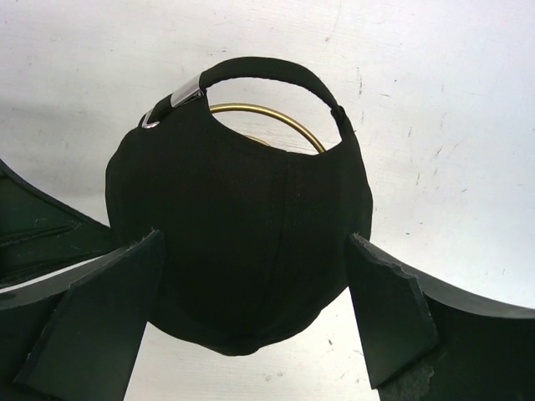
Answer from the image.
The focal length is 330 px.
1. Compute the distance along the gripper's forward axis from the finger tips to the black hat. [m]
0.007
